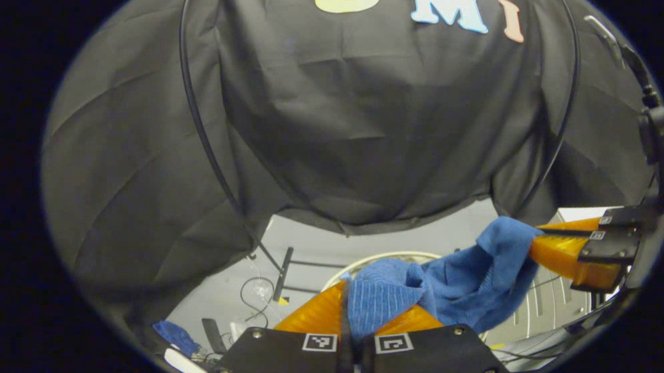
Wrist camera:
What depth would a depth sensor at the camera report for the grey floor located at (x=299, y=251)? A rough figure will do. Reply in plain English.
From where the picture was taken, the grey floor located at (x=299, y=251) is about 42 in away.
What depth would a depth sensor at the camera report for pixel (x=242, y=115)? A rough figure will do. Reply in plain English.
From where the picture was taken, pixel (x=242, y=115) is about 34 in away.
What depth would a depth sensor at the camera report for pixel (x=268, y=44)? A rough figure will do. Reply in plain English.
From where the picture was taken, pixel (x=268, y=44) is about 26 in away.
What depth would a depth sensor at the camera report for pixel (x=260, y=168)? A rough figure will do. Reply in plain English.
From where the picture was taken, pixel (x=260, y=168) is about 41 in away.
